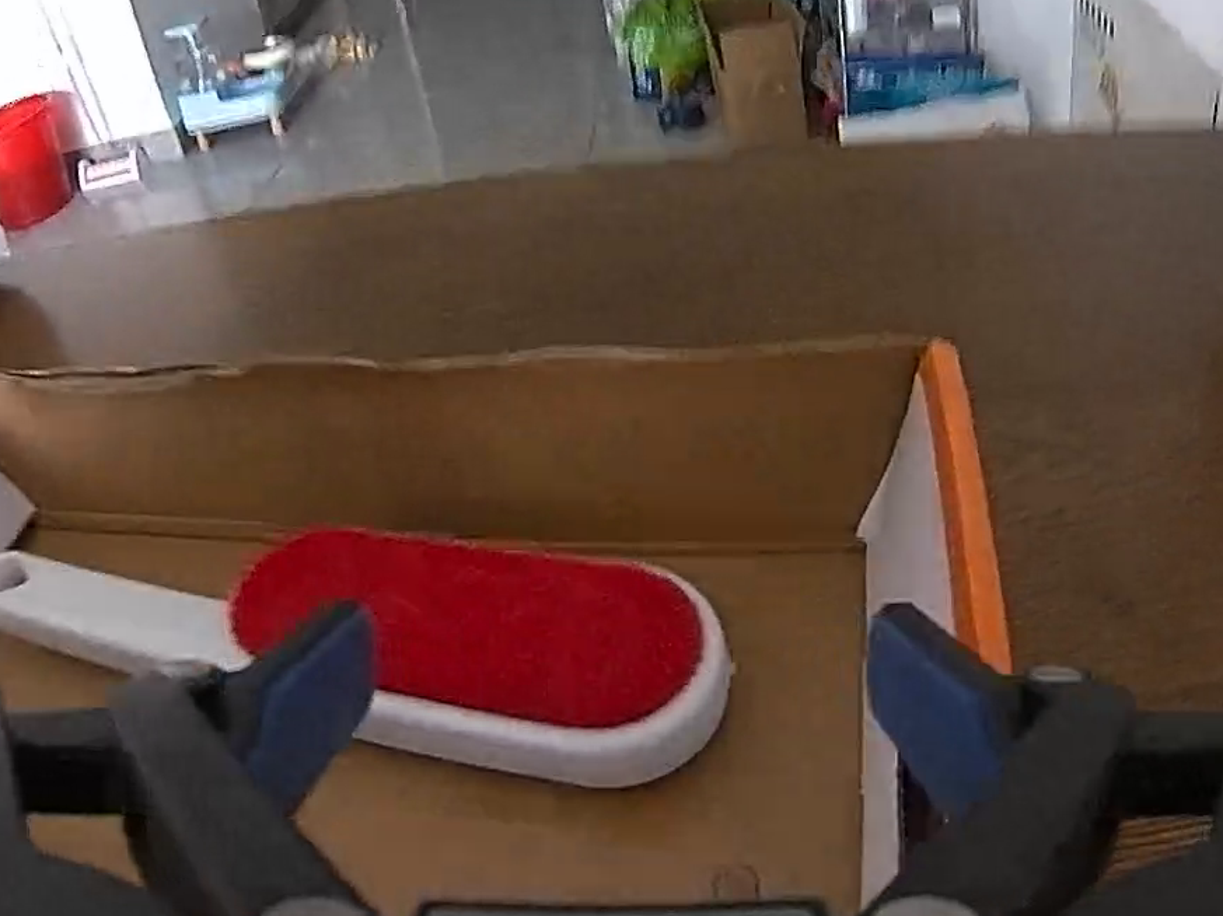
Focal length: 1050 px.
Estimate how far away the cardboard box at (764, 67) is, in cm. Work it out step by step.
Real size ≈ 18.2 cm
Opposite edges: (713, 75), (800, 62)
Apparent size = √((800 − 713)² + (75 − 62)²) = 88 px
Distance = focal length × real size / apparent size = 1050 × 18.2 / 88 = 217.2 cm
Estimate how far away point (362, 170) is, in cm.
247.4
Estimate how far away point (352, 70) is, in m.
3.105
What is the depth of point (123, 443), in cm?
29.7
